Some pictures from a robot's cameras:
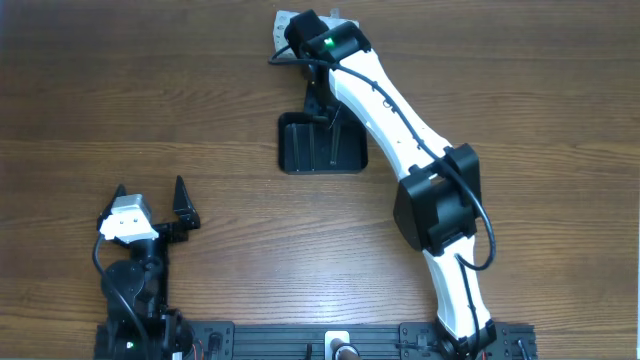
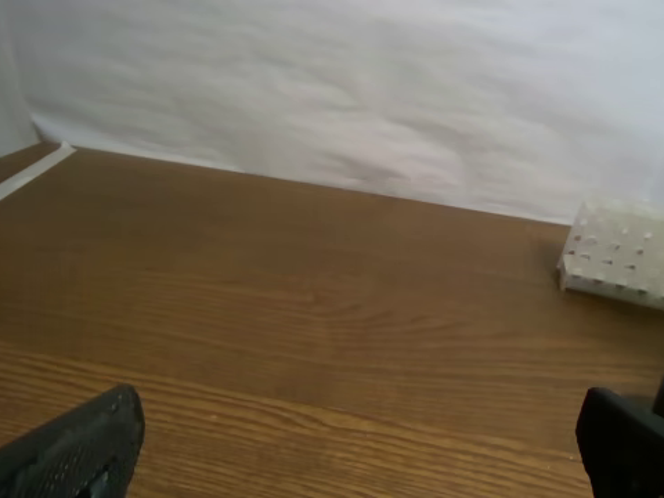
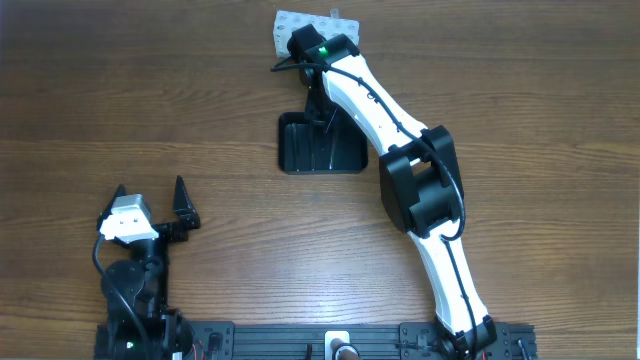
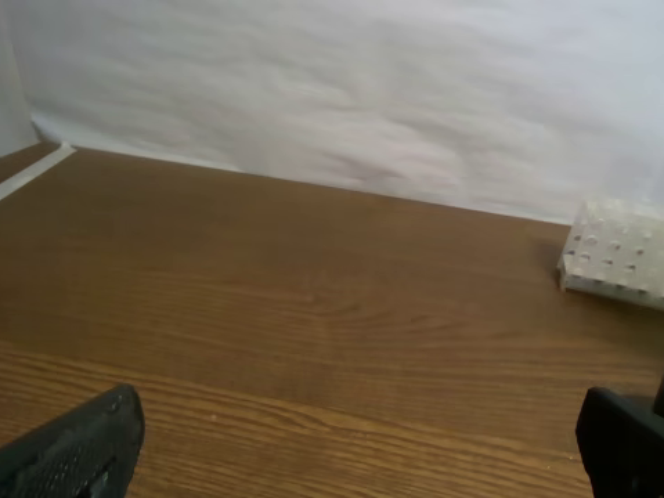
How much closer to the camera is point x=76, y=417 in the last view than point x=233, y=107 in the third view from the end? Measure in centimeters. 53.7cm
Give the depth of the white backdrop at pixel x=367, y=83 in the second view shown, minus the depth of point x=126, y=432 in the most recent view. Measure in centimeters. 47.2cm
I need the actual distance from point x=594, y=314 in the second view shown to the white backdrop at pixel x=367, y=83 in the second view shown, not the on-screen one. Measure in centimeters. 37.6cm
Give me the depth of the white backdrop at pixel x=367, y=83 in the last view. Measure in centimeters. 56.7cm
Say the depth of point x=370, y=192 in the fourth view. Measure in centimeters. 63.4cm
